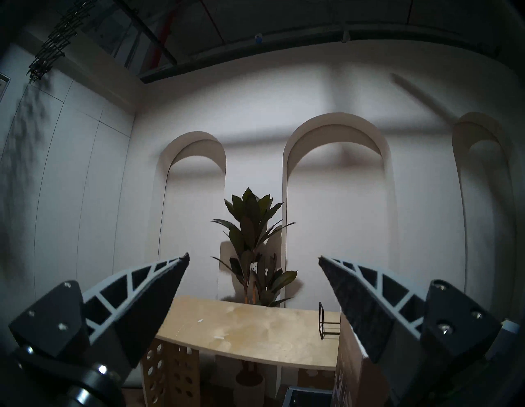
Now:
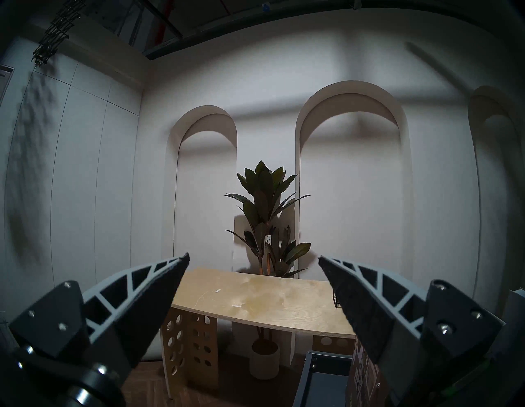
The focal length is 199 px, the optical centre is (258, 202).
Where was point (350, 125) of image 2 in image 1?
[335, 155]
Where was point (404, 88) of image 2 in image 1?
[388, 119]
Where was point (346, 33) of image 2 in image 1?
[333, 66]
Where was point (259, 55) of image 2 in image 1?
[250, 86]
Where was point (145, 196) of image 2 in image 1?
[131, 218]
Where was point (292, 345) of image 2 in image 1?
[278, 377]
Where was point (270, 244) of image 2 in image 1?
[255, 271]
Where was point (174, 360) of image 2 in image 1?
[154, 389]
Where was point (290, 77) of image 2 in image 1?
[278, 108]
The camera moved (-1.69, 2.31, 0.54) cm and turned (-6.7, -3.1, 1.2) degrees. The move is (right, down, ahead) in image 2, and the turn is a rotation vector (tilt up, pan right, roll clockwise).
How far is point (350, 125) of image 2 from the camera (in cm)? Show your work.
In image 1: (335, 155)
Lens distortion: small
Without the rotation = (335, 155) rotated by (6.7, 3.1, -1.2) degrees = (349, 126)
Parallax in x = 349 - 350 = -1 px, too small to triangulate
Depth by eye: about 155.0 cm
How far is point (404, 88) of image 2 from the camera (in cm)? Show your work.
In image 1: (388, 119)
Lens distortion: too large to triangulate
Depth by eye: about 125.3 cm
